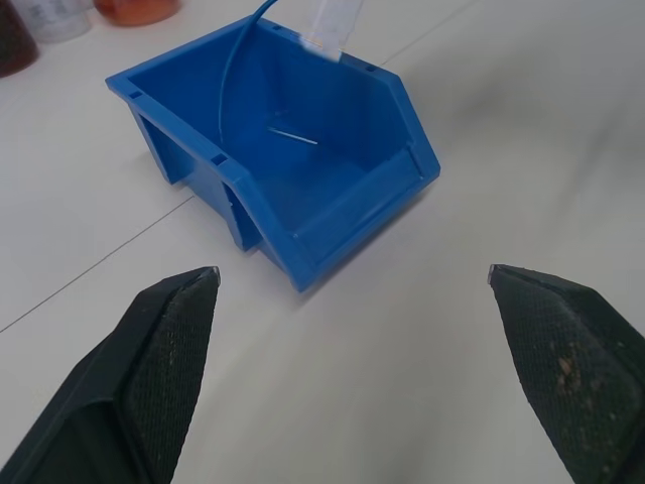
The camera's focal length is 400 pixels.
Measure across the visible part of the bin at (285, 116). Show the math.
Real size ≈ 14.2 cm
Opposite edges: (197, 194), (354, 57)
Size in the image = √((354 - 197)² + (194 - 57)²) = 208 px
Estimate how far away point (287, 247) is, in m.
0.207
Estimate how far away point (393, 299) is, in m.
0.231
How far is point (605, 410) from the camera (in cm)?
6.2
